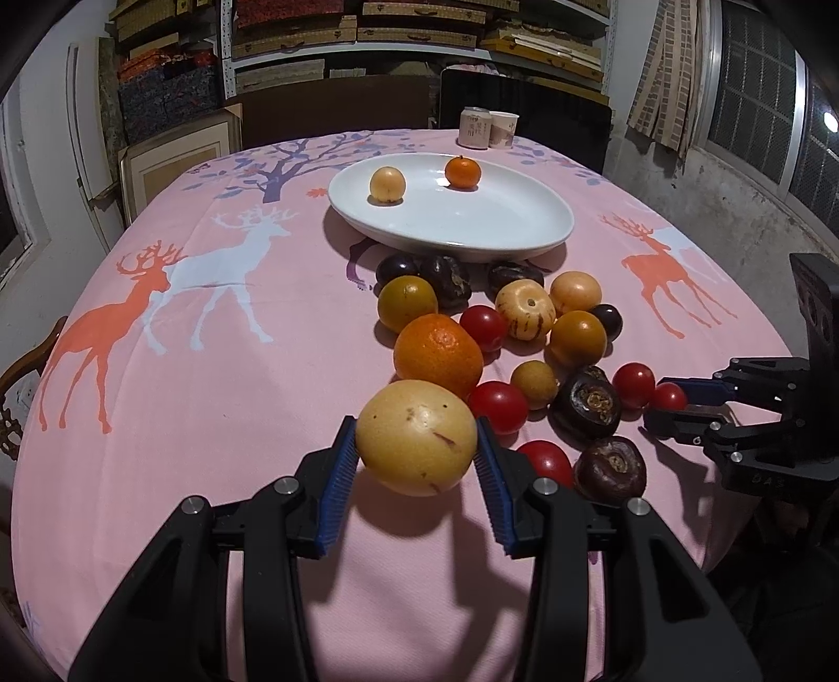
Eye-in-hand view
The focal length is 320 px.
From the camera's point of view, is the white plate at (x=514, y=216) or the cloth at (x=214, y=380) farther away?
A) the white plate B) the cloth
A)
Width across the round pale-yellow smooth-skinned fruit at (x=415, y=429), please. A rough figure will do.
0.04 m
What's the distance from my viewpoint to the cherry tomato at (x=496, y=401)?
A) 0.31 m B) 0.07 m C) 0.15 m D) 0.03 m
C)
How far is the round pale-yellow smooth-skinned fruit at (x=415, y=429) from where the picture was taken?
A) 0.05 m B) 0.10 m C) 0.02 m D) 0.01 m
B)
